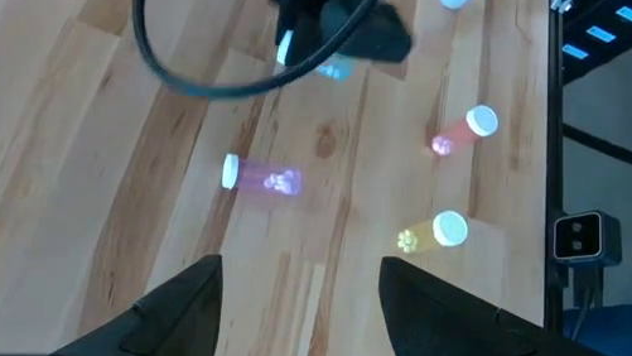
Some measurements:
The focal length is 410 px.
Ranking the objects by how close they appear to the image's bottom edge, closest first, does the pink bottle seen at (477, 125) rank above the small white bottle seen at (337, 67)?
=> yes
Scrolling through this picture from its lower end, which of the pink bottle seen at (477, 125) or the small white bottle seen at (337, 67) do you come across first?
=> the pink bottle
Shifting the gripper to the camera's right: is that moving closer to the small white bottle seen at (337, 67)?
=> yes
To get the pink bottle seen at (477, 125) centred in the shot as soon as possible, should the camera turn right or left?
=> right
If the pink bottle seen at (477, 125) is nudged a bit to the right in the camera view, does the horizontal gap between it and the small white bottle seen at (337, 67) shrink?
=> no
